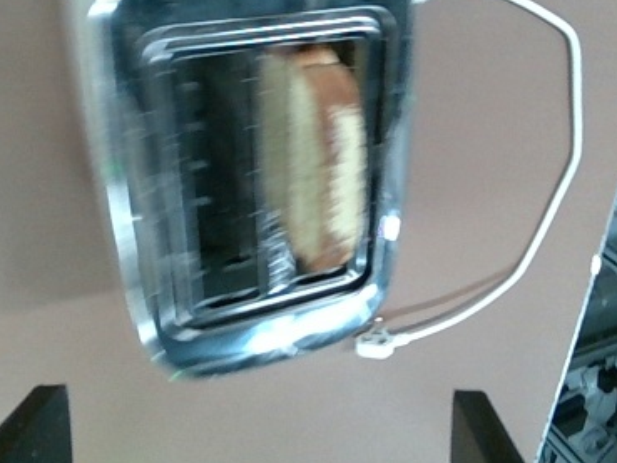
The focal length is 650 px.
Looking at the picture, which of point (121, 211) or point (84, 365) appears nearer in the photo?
point (121, 211)

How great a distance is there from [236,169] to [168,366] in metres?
0.118

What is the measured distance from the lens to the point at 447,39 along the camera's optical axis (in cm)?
53.1

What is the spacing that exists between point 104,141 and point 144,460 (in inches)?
17.83

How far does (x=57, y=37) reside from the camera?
1.347ft

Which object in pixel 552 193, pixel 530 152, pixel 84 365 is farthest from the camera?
pixel 552 193

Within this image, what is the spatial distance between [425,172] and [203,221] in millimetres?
324

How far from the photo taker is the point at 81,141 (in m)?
0.453

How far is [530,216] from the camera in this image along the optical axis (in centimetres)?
68.9

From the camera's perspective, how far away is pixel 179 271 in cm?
33.2

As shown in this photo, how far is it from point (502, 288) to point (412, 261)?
13.8 centimetres

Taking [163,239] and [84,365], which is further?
[84,365]

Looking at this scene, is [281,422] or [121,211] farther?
[281,422]

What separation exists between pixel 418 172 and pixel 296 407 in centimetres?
28.1

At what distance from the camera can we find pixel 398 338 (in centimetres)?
68.1

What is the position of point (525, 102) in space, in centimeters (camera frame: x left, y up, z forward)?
(-20.6, 12.3, 60.4)

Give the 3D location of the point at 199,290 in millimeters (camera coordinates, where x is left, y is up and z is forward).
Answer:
(57, -30, 344)

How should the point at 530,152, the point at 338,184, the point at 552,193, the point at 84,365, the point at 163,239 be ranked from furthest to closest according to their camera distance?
the point at 552,193 > the point at 530,152 > the point at 84,365 > the point at 163,239 > the point at 338,184

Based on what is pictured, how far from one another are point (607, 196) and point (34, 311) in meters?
0.599

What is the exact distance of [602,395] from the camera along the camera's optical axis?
2.388m

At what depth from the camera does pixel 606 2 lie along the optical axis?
57.7cm

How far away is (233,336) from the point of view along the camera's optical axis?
363mm

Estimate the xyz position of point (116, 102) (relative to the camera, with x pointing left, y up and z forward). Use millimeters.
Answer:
(82, 55, 271)
